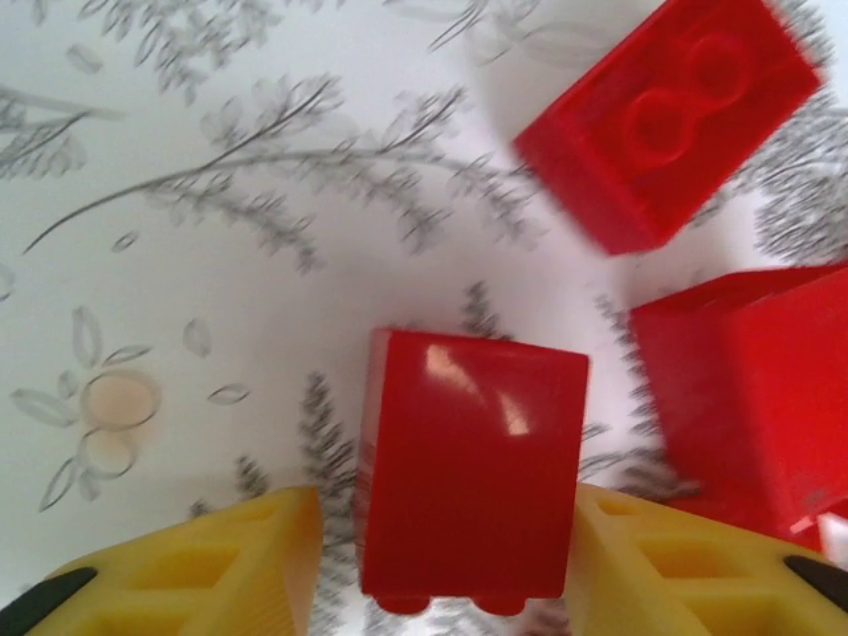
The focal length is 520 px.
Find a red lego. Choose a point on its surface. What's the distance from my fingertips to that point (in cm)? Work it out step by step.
Where the fingertips would meet: pixel (438, 507), depth ≈ 9.4 cm
Red lego: pixel (475, 477), depth ≈ 7.8 cm
Ahead = object depth − fingertip depth = 7.8 − 9.4 = -1.6 cm
Right of the fingertips ≈ 0.5 cm
Down from the fingertips ≈ -1.0 cm
Straight-line distance = √(ahead² + right² + down²) = √((-1.6)² + 0.5² + (-1.0)²) = 2.0 cm
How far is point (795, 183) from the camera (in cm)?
12.2
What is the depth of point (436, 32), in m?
0.106
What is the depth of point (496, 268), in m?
0.109
